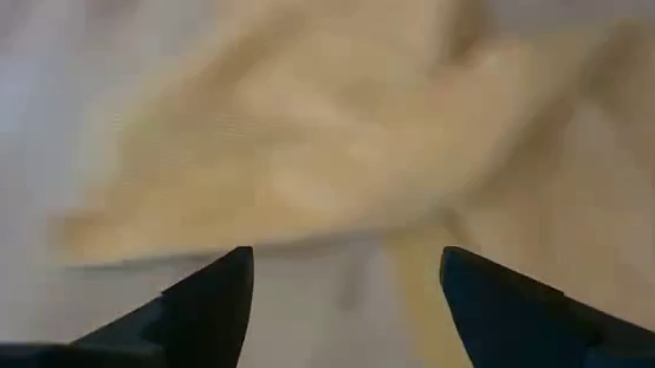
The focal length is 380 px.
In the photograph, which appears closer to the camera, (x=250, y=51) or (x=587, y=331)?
(x=587, y=331)

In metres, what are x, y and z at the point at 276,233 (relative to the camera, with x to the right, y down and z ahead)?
(-0.037, 0.035, 0.269)

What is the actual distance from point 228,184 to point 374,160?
0.105m

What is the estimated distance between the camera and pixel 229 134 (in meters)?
0.278

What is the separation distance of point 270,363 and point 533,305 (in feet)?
0.775

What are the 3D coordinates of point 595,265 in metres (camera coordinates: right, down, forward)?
(0.199, 0.061, 0.288)

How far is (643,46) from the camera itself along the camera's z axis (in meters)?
0.333

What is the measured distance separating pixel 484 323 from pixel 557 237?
24.4cm

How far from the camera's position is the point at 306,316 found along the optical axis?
273 millimetres

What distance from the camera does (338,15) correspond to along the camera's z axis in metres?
0.296

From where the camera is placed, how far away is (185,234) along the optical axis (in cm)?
26.7

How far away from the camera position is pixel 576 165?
0.981 ft

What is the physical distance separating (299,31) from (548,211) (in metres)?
0.230

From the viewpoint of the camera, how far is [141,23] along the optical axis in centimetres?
27.8

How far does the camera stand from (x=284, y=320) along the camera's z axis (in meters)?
0.271

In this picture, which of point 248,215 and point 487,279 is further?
point 248,215

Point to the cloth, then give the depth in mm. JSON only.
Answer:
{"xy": [323, 134], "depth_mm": 278}
